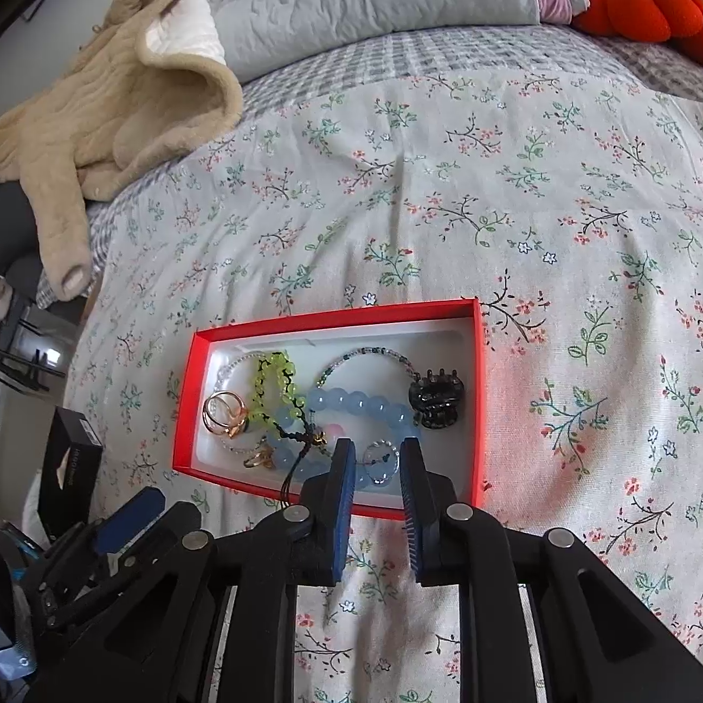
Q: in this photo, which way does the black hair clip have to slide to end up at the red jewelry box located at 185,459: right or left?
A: left
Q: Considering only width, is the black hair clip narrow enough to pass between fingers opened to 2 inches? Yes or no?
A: yes
